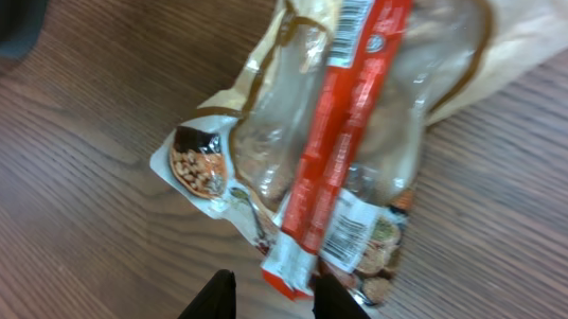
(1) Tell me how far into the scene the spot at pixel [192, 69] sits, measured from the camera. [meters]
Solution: It's about 0.232 meters away.
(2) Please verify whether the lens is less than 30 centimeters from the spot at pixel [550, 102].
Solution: yes
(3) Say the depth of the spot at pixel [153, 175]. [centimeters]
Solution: That's 24.6 centimeters.
